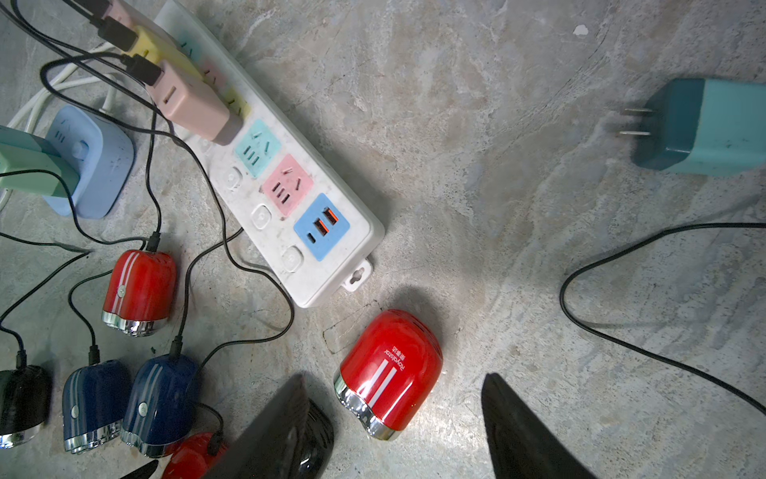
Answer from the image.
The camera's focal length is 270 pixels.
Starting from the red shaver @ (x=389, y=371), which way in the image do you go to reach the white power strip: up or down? up
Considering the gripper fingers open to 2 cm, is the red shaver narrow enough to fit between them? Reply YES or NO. NO
